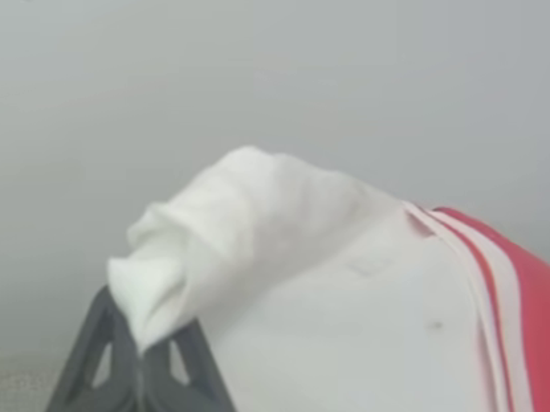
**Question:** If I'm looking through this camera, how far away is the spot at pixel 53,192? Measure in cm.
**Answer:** 45.4 centimetres

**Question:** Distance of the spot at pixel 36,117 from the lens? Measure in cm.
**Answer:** 41.7 centimetres

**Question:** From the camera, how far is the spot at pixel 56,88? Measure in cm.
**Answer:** 41.0 centimetres

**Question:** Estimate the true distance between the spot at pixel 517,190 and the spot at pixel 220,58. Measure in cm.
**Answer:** 30.8 centimetres

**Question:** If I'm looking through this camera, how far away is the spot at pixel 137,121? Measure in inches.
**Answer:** 17.5 inches

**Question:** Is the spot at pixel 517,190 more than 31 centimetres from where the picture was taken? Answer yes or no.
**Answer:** yes

